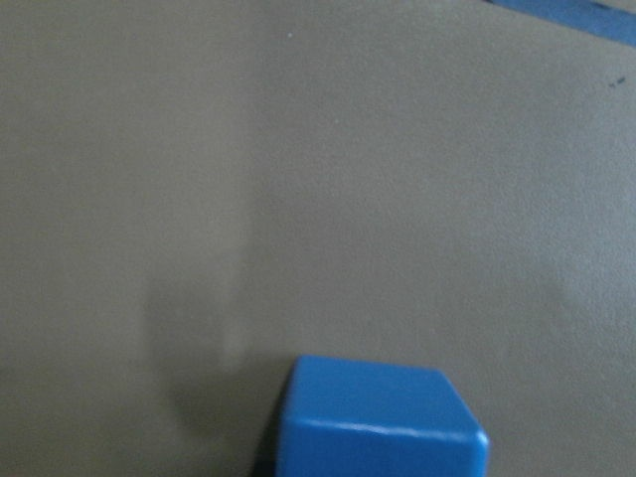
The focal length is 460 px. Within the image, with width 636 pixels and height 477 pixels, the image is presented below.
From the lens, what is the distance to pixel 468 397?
6.41 inches

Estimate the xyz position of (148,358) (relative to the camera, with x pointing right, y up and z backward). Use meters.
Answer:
(-0.060, -0.043, -0.161)

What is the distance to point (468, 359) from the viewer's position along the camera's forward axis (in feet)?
0.532

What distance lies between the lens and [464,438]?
0.110 meters

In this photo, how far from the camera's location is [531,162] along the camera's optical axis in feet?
0.519

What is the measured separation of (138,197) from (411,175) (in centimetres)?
9.4

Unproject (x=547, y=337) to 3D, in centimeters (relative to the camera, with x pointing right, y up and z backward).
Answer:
(8.0, -3.5, -16.2)

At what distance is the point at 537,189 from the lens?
0.159m

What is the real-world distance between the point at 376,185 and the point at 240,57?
0.063 meters

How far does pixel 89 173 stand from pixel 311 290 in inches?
3.40

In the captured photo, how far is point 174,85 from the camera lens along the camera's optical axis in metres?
0.156

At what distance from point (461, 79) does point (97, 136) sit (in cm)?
12.6

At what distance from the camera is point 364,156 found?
6.22 inches

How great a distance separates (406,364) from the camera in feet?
0.532

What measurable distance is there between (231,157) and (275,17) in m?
0.050

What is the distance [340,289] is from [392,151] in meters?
0.051

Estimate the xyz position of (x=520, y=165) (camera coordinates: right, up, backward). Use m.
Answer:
(0.069, 0.025, -0.158)

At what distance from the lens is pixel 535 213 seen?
0.159 m
